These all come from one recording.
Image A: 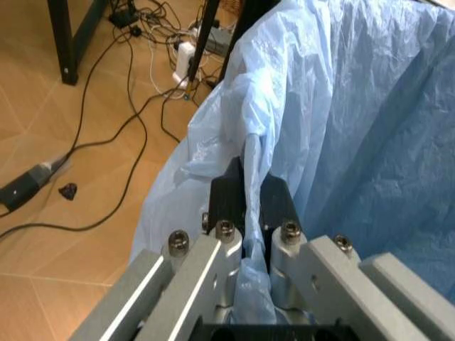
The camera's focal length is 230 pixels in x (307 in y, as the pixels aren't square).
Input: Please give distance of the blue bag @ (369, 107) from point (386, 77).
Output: ~1.8 cm
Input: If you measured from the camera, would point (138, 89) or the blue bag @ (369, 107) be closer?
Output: The blue bag @ (369, 107)
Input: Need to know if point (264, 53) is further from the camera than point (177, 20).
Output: No
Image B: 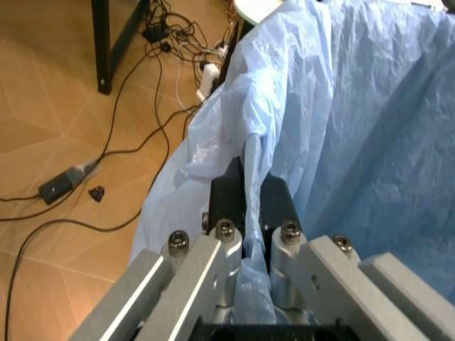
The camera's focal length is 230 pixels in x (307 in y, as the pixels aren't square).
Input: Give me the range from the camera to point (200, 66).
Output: ~152.1 cm
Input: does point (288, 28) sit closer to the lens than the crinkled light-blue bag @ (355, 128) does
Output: Yes
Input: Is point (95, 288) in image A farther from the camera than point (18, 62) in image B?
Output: No
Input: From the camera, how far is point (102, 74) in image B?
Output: ~107.3 cm
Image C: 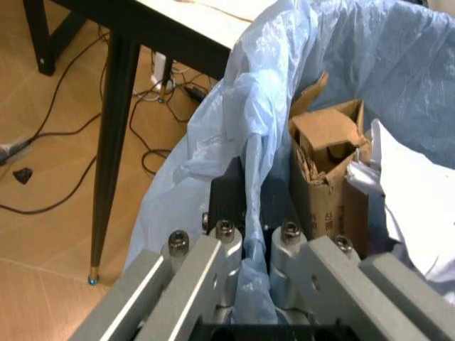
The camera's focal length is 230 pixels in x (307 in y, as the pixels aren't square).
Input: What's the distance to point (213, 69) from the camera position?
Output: ~29.3 cm
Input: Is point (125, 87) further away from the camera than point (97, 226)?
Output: No
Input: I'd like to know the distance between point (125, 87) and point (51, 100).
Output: ~92.8 cm
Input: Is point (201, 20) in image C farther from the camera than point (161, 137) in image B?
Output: No
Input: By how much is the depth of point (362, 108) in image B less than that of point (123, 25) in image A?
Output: 120.2 cm
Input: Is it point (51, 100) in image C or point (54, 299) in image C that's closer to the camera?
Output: Point (54, 299) in image C
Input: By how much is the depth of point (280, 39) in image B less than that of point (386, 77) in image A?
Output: 3.5 cm
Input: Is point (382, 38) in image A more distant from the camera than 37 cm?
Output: No
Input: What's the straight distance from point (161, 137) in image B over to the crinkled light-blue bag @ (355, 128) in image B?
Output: ~105.8 cm
